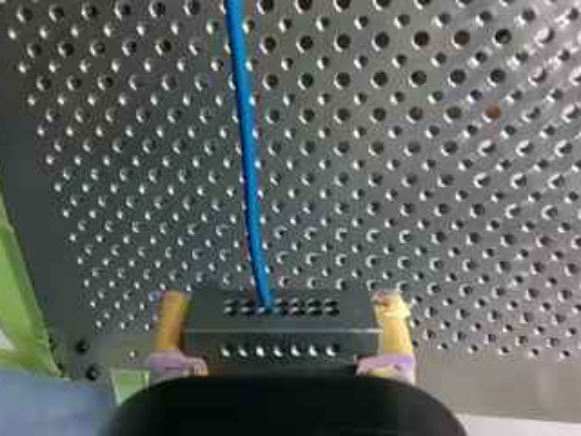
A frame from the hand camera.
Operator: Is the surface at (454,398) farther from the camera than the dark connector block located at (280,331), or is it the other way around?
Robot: The farther one is the surface at (454,398).
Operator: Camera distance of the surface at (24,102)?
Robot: Approximately 32.0 cm.
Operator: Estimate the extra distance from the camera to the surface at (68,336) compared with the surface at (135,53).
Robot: Depth difference is 13.7 cm.
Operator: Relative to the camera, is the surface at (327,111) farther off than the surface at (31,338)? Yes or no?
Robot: no
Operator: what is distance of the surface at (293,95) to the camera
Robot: About 29.3 cm.
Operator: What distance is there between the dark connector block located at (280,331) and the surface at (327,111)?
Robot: Roughly 21.0 cm.
